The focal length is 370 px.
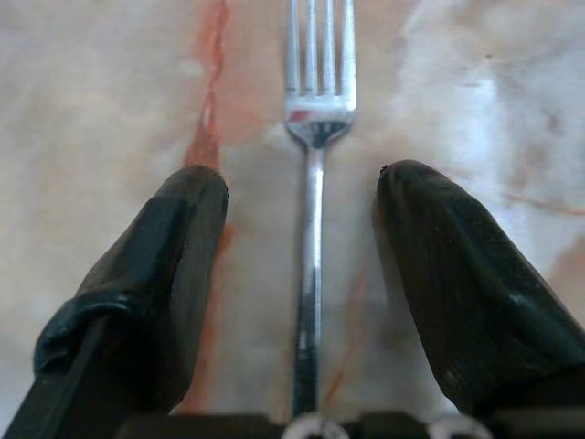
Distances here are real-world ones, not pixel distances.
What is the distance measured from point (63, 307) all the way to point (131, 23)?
112 mm

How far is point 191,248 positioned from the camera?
68 mm

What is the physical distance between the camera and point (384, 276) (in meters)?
0.098

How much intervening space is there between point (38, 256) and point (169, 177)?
0.177ft

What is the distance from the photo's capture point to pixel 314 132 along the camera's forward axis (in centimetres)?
11.1

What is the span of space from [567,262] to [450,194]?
55 millimetres

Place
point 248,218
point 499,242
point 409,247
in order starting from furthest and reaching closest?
1. point 248,218
2. point 409,247
3. point 499,242

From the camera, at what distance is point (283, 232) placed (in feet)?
0.341

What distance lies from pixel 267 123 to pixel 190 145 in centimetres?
2.6

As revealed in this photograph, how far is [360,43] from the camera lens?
0.393ft

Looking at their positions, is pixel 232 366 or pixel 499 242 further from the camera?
pixel 232 366

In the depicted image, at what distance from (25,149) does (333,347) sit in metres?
0.118

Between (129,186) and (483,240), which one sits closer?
(483,240)

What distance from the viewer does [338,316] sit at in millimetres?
95

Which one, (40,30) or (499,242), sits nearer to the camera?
(499,242)

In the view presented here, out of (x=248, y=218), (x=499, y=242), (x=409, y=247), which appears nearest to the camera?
(x=499, y=242)

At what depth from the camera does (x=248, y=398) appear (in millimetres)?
93

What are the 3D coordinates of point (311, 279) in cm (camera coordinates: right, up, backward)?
(0.5, -1.7, -9.9)

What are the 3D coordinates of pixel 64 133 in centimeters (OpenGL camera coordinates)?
(-7.7, 2.9, -12.1)

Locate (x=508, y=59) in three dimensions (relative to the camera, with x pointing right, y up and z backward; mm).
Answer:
(71, 51, -115)

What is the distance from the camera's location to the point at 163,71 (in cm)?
12.4

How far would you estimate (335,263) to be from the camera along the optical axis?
0.327 ft

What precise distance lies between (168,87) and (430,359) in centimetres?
11.4
